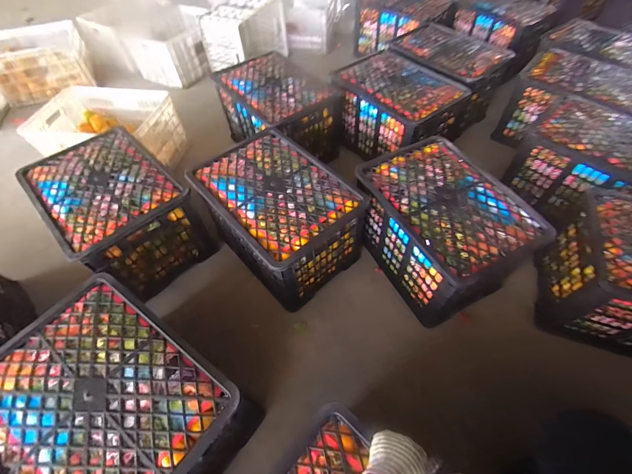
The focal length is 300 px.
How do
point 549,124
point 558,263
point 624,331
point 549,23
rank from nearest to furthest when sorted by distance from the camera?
point 624,331
point 558,263
point 549,124
point 549,23

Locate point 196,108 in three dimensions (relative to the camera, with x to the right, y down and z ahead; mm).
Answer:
(-784, -849, 2088)

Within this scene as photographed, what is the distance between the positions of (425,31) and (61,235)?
177.7cm

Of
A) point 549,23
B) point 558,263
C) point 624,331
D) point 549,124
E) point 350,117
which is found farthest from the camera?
point 549,23

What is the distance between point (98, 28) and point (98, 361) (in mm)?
2176

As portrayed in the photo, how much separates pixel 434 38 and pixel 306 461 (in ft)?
6.072

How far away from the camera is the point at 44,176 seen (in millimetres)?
1006

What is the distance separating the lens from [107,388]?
2.025 feet

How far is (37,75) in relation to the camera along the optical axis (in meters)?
1.798

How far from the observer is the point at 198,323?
1.038 metres

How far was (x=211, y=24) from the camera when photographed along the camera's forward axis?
167.6 centimetres

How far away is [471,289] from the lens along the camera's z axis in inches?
33.04

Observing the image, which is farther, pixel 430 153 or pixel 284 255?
pixel 430 153

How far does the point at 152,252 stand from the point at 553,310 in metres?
1.267

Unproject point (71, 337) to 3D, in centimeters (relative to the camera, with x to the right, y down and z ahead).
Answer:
(-53.4, 22.4, 68.7)

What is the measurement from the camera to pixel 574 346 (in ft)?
2.988

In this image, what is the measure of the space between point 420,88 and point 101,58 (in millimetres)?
2022

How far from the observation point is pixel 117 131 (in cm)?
115.0

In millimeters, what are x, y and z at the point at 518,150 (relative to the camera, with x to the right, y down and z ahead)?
(781, -330, 1136)

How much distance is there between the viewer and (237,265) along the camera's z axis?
44.36 inches

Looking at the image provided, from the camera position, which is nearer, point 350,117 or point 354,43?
point 350,117

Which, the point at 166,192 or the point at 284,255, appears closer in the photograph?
the point at 284,255

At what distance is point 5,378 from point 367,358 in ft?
2.949
